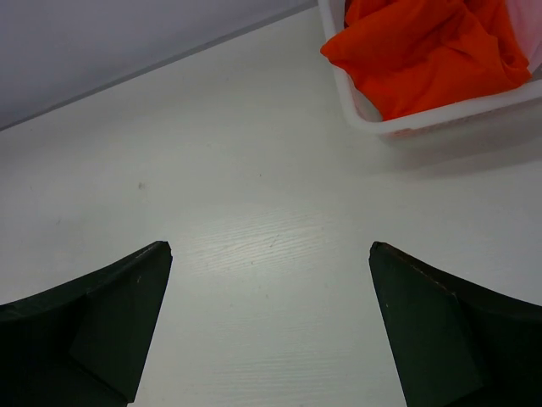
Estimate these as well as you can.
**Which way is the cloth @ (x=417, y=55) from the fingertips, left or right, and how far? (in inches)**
6.0 inches right

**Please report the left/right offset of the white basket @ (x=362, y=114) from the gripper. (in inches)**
4.2 inches right

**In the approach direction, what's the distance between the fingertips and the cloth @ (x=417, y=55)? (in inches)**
10.2 inches

